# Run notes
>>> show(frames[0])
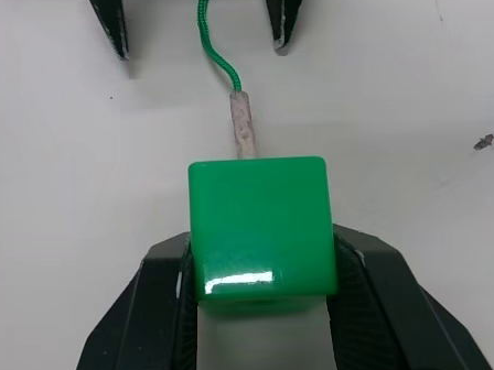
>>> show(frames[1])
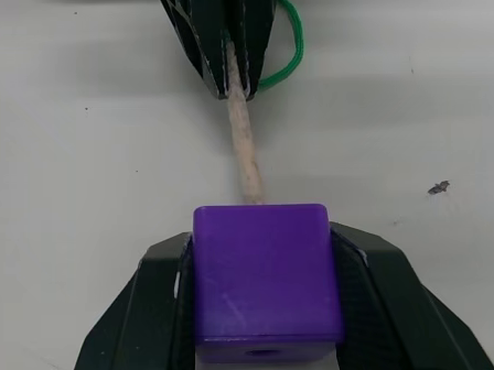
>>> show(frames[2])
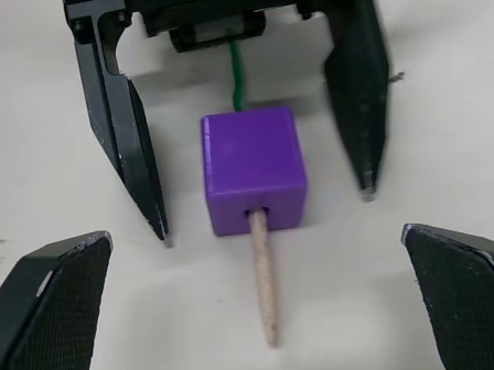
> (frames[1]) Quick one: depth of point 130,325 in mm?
62 mm
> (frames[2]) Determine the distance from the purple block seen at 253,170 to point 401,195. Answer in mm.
49 mm
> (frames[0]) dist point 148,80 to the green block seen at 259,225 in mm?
68 mm
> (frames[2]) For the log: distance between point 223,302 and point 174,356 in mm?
21 mm
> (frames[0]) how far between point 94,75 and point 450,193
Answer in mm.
105 mm
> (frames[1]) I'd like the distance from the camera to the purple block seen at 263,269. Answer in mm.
82 mm
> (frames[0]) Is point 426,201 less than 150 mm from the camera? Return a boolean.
true
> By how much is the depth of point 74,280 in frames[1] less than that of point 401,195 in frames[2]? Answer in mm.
35 mm
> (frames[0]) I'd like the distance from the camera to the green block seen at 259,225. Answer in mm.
83 mm
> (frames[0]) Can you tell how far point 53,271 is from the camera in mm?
103 mm
